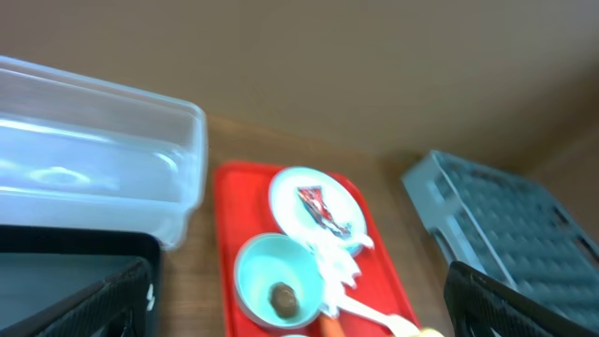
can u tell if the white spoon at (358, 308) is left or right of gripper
right
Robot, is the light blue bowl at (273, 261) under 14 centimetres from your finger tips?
no
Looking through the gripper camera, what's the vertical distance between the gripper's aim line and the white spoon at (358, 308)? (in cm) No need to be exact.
31 centimetres down
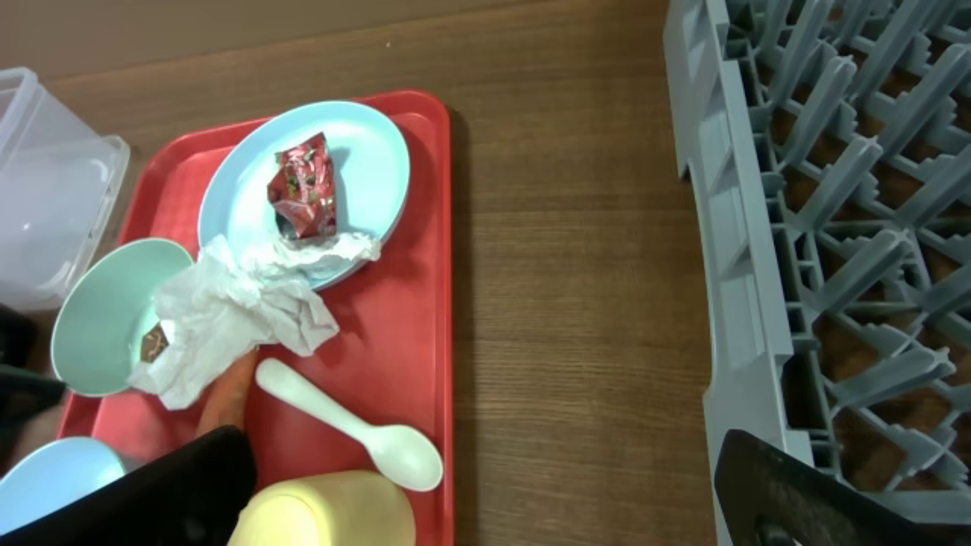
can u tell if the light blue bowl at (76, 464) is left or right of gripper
left
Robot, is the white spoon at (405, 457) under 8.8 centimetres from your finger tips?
no
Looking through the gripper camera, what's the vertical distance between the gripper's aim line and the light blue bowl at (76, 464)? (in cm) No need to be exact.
17 centimetres down
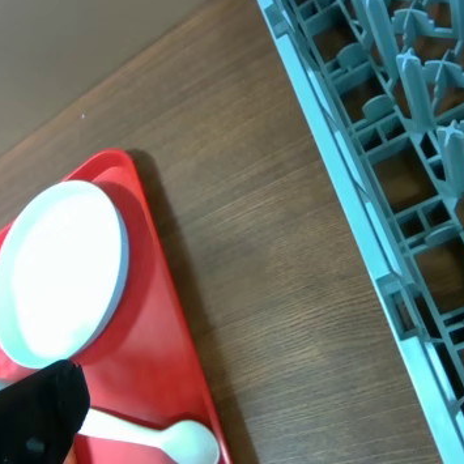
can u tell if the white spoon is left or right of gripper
left
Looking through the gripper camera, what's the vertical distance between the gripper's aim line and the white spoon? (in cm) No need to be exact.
20 centimetres down
